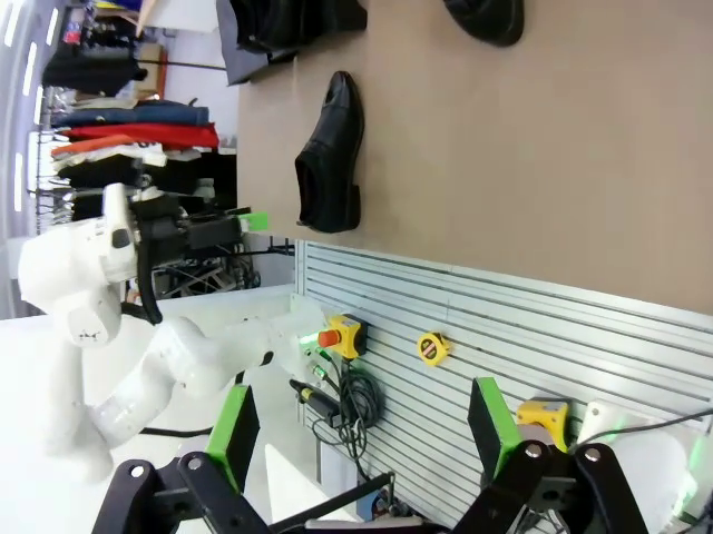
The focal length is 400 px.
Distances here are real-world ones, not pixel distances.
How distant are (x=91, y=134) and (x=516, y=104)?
174.4 cm

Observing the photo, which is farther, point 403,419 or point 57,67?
point 57,67

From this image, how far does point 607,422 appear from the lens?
485mm

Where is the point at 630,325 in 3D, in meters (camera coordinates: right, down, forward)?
(0.372, 0.067, 0.464)

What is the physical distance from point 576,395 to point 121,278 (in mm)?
658

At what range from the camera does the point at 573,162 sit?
387mm

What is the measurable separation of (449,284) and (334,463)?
26.86 inches

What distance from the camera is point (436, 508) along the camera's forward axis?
0.78 m

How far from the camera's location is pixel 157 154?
1611 mm

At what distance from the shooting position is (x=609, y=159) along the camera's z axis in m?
0.35

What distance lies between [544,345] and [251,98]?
2.853ft

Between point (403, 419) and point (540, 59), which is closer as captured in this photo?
point (540, 59)

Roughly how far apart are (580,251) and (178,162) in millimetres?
1787

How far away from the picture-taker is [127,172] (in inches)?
61.75

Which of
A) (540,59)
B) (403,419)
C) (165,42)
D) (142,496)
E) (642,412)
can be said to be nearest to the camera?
(142,496)

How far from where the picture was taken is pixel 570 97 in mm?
374

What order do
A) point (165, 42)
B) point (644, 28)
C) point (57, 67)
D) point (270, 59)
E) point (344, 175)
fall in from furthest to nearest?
point (165, 42) → point (57, 67) → point (270, 59) → point (344, 175) → point (644, 28)

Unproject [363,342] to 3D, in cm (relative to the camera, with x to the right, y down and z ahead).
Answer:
(1.4, 14.8, 90.3)

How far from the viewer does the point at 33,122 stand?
15.081 feet

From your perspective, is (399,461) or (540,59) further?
(399,461)

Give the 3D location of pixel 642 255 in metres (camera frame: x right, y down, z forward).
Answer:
(0.288, -0.021, 0.339)

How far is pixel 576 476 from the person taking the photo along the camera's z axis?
0.09 meters

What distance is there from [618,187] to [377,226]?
1.232ft
